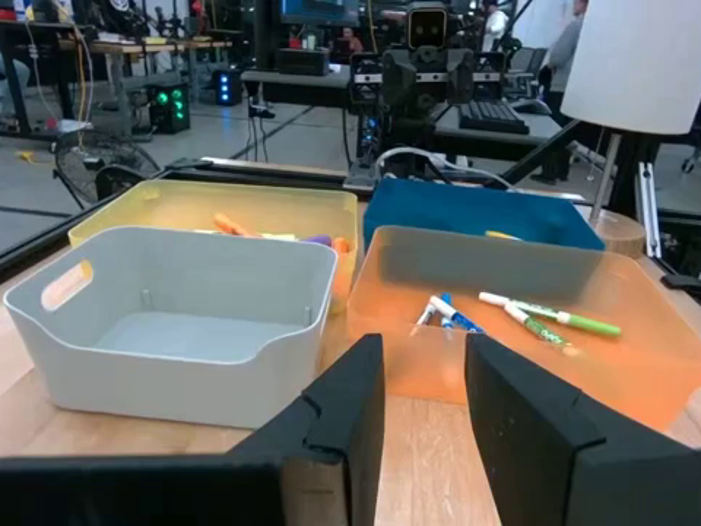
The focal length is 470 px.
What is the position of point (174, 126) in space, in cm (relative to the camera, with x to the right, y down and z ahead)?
(-164.8, -128.3, 453.9)

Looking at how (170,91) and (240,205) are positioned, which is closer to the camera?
(240,205)

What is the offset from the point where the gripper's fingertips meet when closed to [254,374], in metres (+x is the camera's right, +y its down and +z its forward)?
(-0.071, 0.045, 0.169)

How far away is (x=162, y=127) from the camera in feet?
14.655

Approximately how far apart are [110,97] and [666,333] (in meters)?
4.653

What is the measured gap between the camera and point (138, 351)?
37.4 centimetres

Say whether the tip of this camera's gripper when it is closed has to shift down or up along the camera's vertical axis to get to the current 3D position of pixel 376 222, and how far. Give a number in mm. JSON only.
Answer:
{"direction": "up", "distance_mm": 66}

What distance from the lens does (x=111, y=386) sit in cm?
29.1

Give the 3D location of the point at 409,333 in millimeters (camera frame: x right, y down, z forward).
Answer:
(40, 47, 314)

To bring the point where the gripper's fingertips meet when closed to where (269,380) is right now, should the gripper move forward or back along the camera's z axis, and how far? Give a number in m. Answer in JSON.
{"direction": "forward", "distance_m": 0.174}

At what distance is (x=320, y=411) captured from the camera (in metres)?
0.069

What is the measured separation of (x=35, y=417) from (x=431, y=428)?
25.7 cm

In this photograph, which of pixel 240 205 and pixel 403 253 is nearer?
pixel 403 253

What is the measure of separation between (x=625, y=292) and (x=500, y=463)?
0.403 meters

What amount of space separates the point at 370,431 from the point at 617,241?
61.7cm

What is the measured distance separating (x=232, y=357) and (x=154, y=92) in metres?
4.506

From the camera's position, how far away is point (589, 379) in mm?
293

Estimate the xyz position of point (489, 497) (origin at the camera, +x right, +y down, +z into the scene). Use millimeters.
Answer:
(81, 136, 268)

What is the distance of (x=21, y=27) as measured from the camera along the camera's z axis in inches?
146.50

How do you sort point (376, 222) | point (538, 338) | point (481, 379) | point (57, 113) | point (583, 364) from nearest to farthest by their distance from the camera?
1. point (481, 379)
2. point (583, 364)
3. point (538, 338)
4. point (376, 222)
5. point (57, 113)

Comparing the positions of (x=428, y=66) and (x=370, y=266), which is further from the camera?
(x=428, y=66)

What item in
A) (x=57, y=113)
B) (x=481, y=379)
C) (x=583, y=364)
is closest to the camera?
(x=481, y=379)

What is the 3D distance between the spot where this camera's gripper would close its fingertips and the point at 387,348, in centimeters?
22.0

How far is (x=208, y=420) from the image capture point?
0.298 meters

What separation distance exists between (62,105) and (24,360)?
4.424 m

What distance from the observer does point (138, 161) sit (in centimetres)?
261.1

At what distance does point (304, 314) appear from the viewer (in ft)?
1.327
